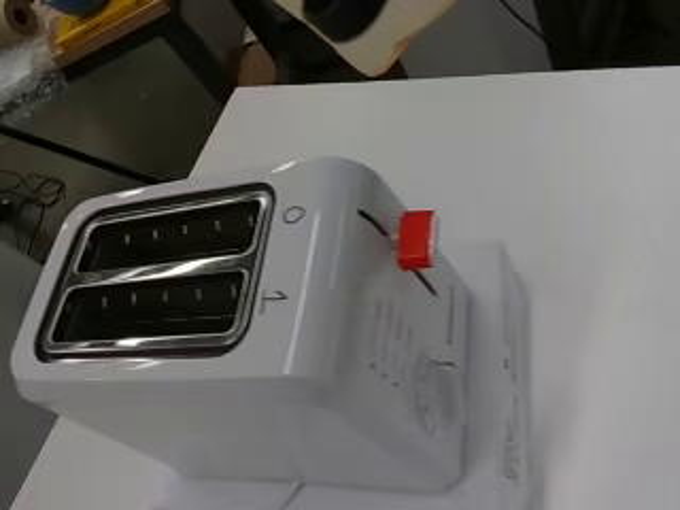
### For this photo, is the spot at pixel (x=128, y=126) or the spot at pixel (x=64, y=228) closer to the camera?
The spot at pixel (x=64, y=228) is closest.

### What's the range from the camera to the spot at pixel (x=347, y=307)?
It's 0.328 m away.

### What's the depth to the spot at pixel (x=304, y=149)?
Depth: 0.748 m.

### depth of the spot at pixel (x=593, y=196)
The camera is 0.548 m from the spot at pixel (x=593, y=196).

